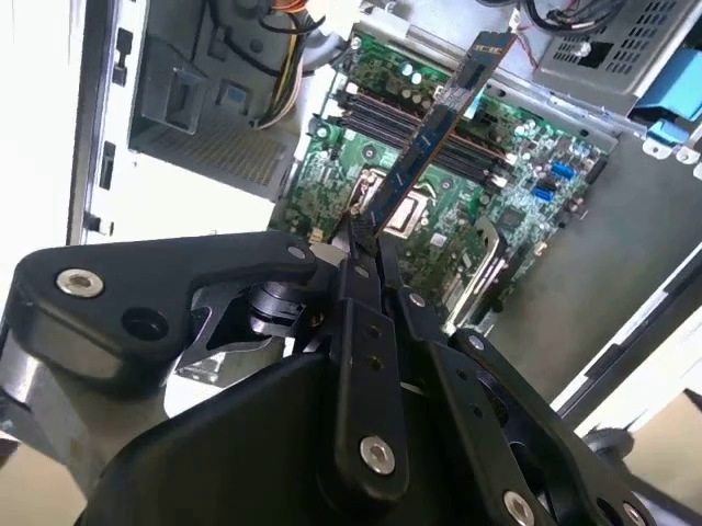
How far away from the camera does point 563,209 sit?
394mm

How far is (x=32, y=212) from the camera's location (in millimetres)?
228

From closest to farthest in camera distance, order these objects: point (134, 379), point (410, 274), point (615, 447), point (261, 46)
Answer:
point (134, 379), point (261, 46), point (410, 274), point (615, 447)

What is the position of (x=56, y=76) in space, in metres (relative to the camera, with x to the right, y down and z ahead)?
(-0.134, -0.085, 0.197)

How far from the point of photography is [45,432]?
6.8 cm

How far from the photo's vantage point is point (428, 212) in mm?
399

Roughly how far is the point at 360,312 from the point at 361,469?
40mm

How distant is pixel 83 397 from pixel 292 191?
0.341 meters

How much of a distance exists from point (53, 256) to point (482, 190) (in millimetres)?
368

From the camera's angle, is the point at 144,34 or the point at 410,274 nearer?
the point at 144,34

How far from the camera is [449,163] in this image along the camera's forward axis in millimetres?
374

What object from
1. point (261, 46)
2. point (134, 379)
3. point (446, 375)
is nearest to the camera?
point (134, 379)

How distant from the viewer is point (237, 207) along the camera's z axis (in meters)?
0.245

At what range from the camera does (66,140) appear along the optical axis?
21.2cm

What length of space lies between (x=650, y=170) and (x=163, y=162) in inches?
13.57

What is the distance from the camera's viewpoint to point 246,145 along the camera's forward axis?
30.7 cm

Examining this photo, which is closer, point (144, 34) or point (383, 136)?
point (144, 34)

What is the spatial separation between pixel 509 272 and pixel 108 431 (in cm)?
41.3

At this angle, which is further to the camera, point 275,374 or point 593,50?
point 593,50

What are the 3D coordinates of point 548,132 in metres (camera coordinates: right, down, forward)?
(0.169, -0.111, 0.366)

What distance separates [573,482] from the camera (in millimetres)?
80

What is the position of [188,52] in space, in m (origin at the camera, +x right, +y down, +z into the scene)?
(-0.124, -0.161, 0.329)
